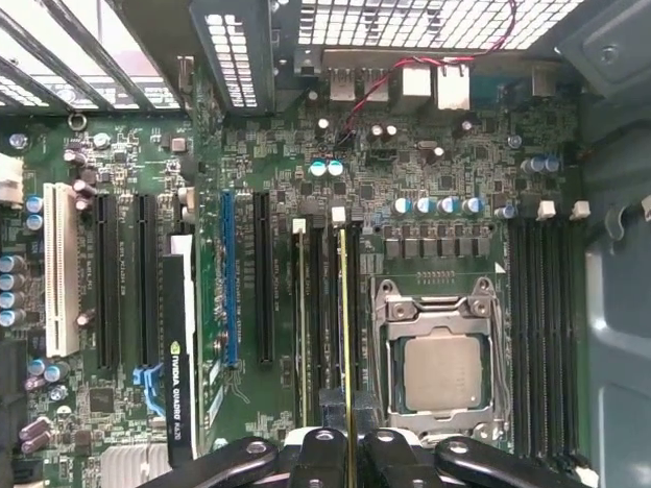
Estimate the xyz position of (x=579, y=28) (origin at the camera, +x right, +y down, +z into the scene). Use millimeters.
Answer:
(110, -93, 179)

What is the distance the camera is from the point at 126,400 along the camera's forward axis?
8.46 inches

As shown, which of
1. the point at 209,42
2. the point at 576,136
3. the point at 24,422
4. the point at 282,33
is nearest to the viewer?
the point at 209,42

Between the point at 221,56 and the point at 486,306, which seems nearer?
the point at 221,56

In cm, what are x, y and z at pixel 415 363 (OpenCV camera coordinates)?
(4.9, 6.5, 22.4)

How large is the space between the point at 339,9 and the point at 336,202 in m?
0.093

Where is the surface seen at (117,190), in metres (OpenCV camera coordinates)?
(-0.110, -0.029, 0.217)

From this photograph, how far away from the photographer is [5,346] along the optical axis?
195 millimetres

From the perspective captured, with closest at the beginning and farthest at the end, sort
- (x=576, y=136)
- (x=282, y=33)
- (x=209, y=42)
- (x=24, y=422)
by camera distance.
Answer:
(x=209, y=42), (x=282, y=33), (x=24, y=422), (x=576, y=136)

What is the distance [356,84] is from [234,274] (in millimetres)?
119

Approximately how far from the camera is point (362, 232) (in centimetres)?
22.8

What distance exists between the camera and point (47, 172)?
21.4 cm

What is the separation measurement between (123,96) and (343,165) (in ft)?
0.378

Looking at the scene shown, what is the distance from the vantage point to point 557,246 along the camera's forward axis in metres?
0.240

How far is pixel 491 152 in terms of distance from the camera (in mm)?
238

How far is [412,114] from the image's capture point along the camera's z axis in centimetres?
23.1

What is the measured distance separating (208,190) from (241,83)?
0.175ft

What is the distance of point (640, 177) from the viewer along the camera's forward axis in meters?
0.207

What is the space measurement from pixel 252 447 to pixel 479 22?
0.183m

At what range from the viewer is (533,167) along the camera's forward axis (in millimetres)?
231

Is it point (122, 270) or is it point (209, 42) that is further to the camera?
point (122, 270)

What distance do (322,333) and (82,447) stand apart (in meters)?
0.139

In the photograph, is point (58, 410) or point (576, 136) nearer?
point (58, 410)
